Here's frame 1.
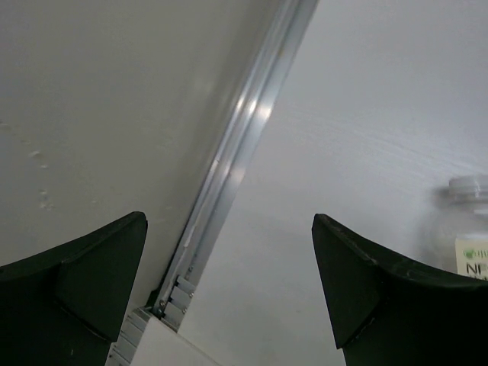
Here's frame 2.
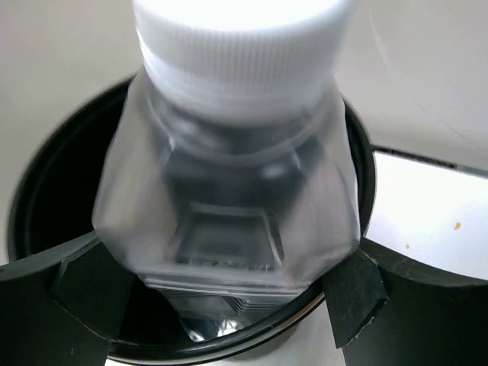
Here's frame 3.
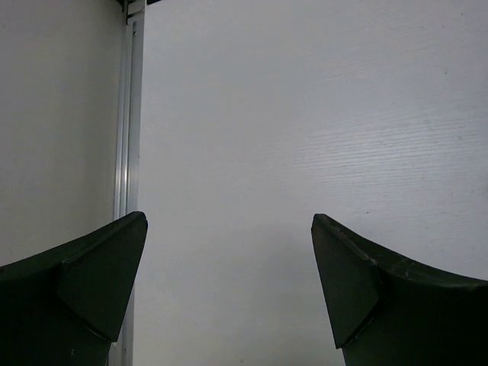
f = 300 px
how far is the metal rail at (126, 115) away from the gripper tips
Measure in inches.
16.1
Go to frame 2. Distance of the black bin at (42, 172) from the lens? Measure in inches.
8.3
